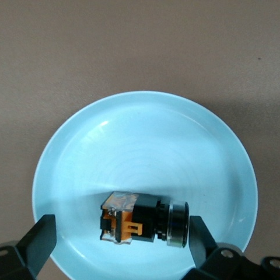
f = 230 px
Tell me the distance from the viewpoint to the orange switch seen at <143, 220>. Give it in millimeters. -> 168
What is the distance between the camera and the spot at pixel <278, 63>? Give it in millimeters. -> 191
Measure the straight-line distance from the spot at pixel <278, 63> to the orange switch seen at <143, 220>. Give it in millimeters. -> 170
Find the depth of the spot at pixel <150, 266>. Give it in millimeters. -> 209
